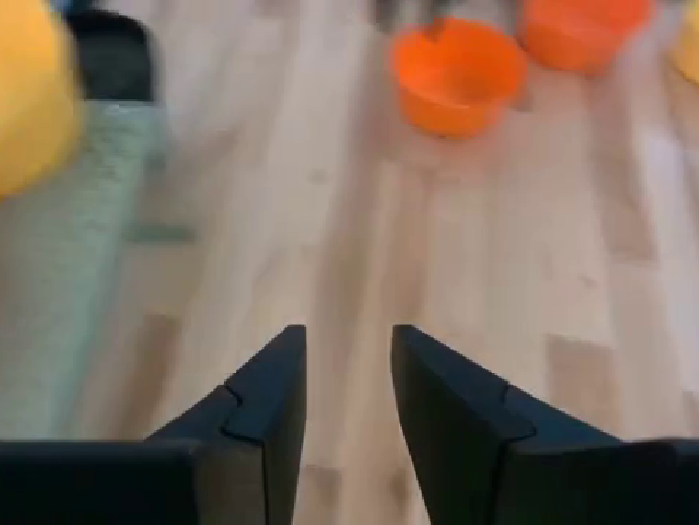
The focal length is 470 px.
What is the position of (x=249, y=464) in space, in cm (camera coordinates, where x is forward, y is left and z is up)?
(5.0, 1.1, -2.2)

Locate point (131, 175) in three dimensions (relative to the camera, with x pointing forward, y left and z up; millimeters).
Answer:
(244, 117, 47)

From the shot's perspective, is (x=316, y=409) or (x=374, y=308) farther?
(x=374, y=308)

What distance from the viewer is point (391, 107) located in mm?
466

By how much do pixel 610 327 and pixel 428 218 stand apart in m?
0.157

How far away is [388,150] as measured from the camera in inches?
17.23

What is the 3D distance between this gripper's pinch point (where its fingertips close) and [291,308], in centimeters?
25.2

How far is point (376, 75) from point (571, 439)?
478 mm

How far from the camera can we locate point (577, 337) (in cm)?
35.6

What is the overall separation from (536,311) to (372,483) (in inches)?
6.88

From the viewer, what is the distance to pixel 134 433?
12.08 inches

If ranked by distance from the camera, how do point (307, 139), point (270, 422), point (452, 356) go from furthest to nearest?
1. point (307, 139)
2. point (452, 356)
3. point (270, 422)

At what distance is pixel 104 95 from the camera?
1.122 feet

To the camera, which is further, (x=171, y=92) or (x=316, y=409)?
(x=171, y=92)

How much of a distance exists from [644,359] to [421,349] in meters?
0.327

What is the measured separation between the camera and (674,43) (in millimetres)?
499

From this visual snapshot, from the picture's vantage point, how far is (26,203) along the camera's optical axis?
0.232 meters

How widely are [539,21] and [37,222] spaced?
0.472 metres

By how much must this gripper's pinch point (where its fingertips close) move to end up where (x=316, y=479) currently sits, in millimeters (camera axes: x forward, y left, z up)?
(190, 22, -119)

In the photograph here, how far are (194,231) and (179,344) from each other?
0.327 feet

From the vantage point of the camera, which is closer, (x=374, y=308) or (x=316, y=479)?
(x=316, y=479)

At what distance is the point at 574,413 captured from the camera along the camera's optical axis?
1.078ft

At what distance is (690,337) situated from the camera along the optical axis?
360 mm

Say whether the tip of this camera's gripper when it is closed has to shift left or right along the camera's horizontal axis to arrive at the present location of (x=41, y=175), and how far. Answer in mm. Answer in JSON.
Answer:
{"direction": "left", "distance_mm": 167}

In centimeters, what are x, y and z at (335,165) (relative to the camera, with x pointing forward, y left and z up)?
(42.8, 1.4, 8.7)

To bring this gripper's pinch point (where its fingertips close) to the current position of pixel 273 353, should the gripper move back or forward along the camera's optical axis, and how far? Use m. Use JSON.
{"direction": "back", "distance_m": 0.022}

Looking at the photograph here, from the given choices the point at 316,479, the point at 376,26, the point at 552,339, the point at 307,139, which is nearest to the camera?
the point at 316,479
